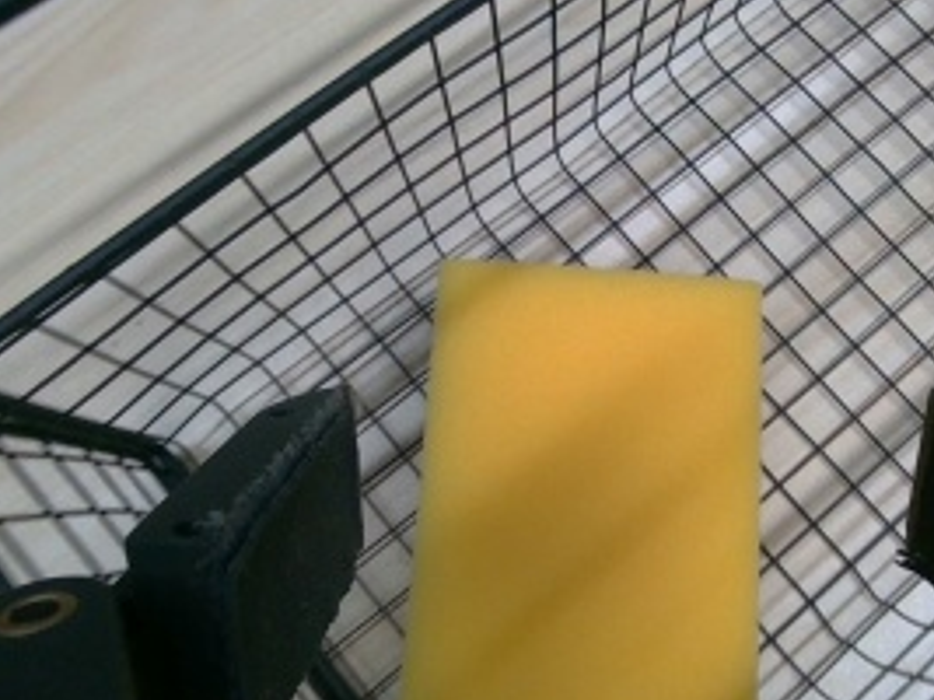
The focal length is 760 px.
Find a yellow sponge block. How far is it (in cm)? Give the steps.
Location: (578, 687)
Opposite edges: (420, 531), (755, 539)
Apparent size = √((755 − 420)² + (539 − 531)²) = 335 px
Real size ≈ 6.5 cm
Depth = focal length × real size / apparent size = 760 × 6.5 / 335 = 14.7 cm
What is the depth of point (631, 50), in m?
0.206
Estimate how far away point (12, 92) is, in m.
0.199
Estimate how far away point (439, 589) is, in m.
0.142
